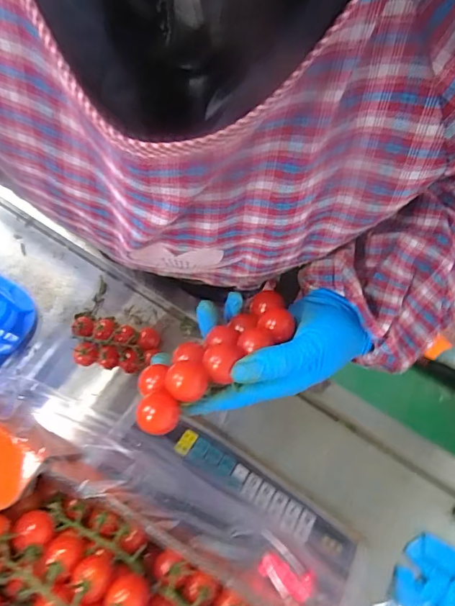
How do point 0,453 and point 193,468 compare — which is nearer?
point 0,453

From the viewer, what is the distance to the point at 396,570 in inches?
18.02

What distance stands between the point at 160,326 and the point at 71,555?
282 millimetres

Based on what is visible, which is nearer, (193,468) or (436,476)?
(193,468)

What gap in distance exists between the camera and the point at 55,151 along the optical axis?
21.6 cm

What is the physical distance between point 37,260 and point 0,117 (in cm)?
38.5

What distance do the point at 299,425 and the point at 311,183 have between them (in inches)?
13.82

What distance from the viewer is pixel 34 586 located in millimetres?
281

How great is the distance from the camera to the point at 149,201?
20.6 centimetres

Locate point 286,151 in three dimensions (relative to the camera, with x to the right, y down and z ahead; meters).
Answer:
(0.028, -0.071, 0.203)

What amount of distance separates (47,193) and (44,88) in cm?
7.5

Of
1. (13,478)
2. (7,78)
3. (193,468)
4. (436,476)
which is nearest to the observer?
(7,78)

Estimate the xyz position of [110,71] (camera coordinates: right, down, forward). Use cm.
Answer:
(-4.4, -8.7, 16.3)

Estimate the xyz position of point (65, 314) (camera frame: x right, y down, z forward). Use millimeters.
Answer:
(-203, 15, 542)

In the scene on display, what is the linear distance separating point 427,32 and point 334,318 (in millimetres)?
166

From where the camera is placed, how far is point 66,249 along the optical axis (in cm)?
56.5

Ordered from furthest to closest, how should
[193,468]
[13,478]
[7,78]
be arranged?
1. [193,468]
2. [13,478]
3. [7,78]

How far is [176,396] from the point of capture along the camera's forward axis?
0.259 meters

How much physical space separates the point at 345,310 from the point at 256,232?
9.0 centimetres

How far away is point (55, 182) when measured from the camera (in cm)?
23.5

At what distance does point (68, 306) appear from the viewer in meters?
0.545

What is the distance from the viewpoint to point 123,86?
168 mm

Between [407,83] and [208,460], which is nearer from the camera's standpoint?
[407,83]
